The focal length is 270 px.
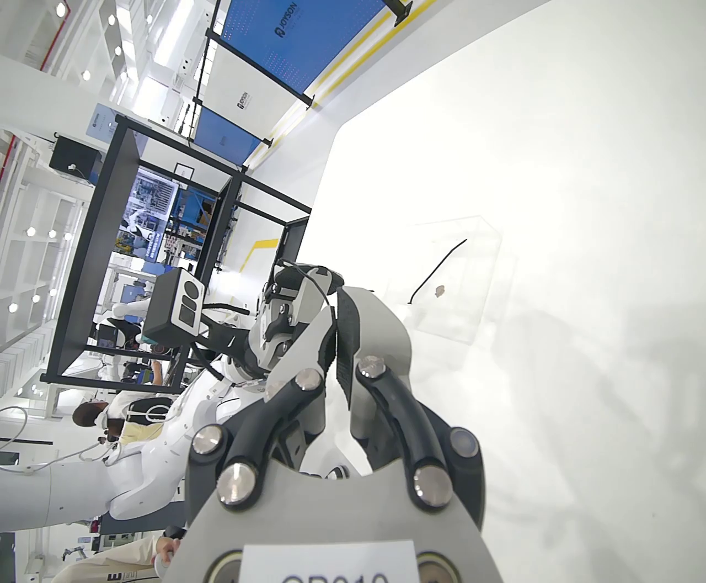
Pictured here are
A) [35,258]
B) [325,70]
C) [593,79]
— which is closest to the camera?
[593,79]

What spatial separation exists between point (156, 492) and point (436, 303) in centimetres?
50.8

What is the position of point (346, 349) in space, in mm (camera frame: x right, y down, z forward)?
(3, 21, 109)

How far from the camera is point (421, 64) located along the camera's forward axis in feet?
5.150

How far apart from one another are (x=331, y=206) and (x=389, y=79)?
192.8 cm

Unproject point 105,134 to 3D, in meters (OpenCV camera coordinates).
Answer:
(-3.122, -2.263, 3.419)

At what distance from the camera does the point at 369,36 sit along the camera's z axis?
226.0cm

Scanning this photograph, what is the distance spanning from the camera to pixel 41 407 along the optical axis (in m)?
3.673

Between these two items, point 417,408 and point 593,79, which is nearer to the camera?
point 417,408

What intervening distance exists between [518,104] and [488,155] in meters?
0.067

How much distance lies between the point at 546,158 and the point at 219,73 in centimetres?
403.7

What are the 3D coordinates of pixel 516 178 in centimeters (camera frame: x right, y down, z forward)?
(18.5, -12.4, 25.8)

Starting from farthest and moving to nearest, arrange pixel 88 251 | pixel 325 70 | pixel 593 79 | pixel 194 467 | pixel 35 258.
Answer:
pixel 35 258, pixel 325 70, pixel 88 251, pixel 593 79, pixel 194 467

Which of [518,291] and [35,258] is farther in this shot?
[35,258]

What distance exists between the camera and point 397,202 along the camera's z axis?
1.324 feet

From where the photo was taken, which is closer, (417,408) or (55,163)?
(417,408)

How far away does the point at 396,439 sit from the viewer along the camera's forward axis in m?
0.071

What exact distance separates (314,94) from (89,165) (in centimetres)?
283.2

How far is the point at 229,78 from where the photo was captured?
3.015 meters

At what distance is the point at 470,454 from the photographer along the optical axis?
66 mm

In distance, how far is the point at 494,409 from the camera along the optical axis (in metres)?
0.226

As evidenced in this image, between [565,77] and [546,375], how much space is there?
0.980 feet

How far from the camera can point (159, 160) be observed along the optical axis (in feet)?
11.754
